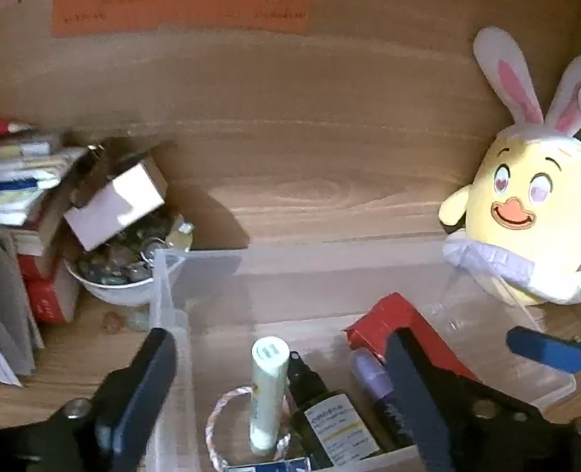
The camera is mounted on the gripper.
- how far away is the pale green tube at (267,392) from the camera in this shot
(in m)
- about 0.151 meters
- So which is further, the point at (267,470) or the surface at (420,405)?
- the point at (267,470)
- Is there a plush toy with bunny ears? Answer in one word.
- Yes
- What is the depth value of the surface at (112,290), in m?
- about 0.246 meters
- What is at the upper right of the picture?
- A yellow plush duck with bunny ears
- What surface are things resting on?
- They are resting on a brown wooden surface.
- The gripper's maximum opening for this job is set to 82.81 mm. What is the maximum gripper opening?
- The maximum gripper opening is 82.81 mm.
